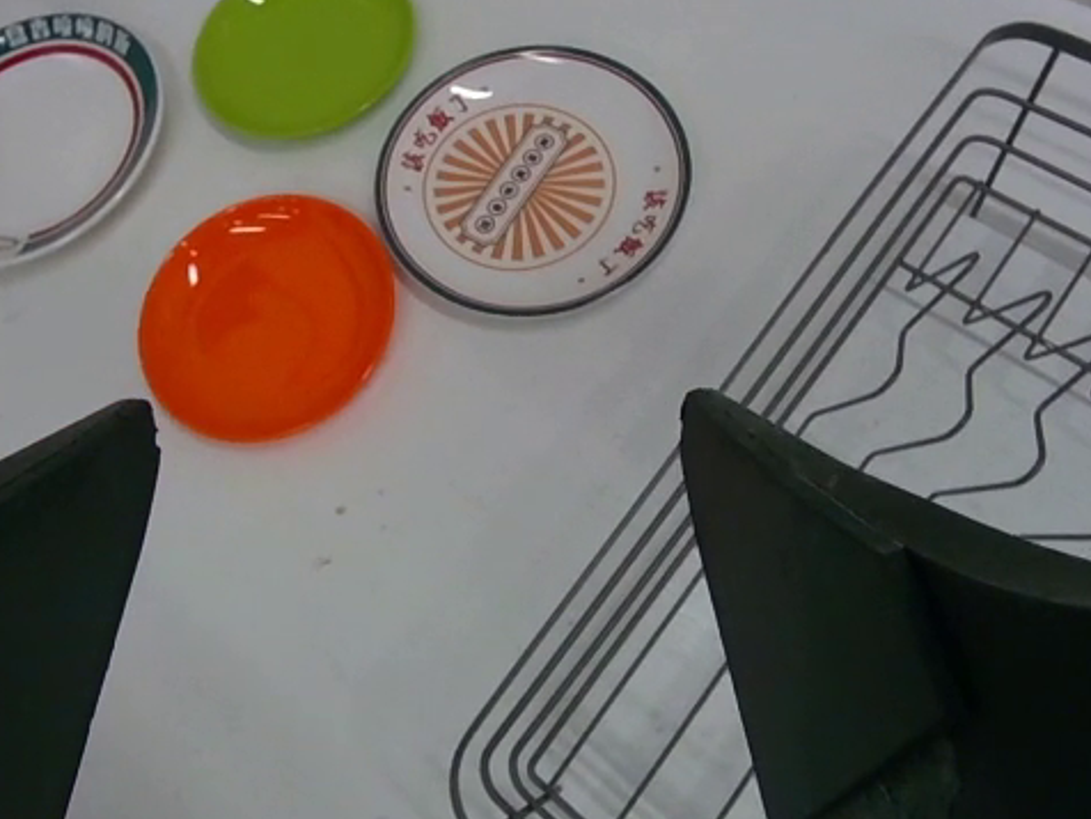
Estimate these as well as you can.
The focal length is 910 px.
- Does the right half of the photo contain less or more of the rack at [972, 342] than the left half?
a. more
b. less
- a.
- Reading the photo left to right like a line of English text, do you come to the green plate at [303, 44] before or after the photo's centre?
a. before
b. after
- a.
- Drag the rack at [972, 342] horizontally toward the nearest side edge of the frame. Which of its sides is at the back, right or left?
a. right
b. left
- b.
